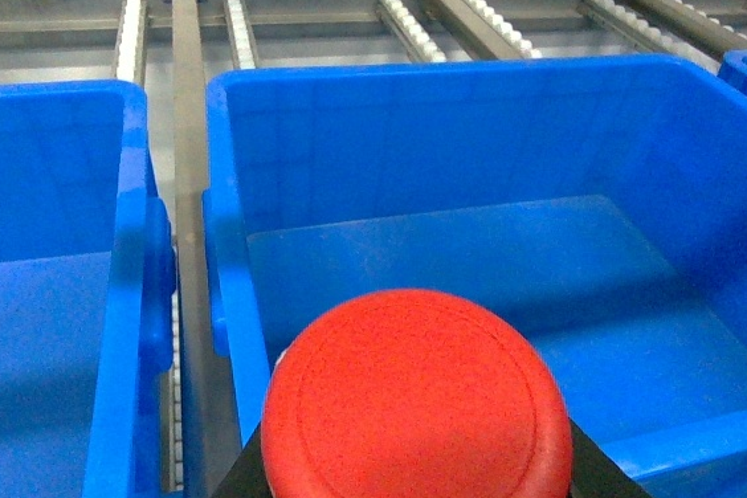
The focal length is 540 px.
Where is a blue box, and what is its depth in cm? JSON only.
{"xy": [445, 147], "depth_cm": 47.8}
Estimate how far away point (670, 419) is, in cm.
40.6
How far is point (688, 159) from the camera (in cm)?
48.3
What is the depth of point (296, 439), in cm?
6.4
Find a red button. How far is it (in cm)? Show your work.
Position in the image: (417, 417)
Edges: (262, 416), (568, 416)
Size in the image = 568 - 262 = 306 px
Real size: about 3.8 cm
Distance = focal length * real size / size in the image = 540 * 3.8 / 306 = 6.7 cm
